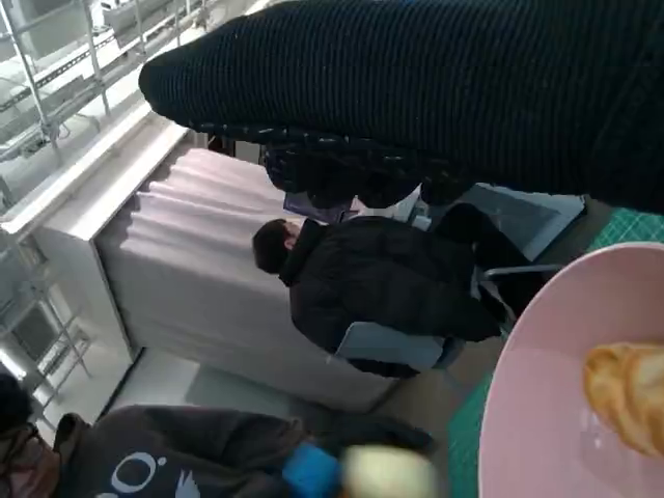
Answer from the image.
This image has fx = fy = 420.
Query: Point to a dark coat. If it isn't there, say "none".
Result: [384, 281]
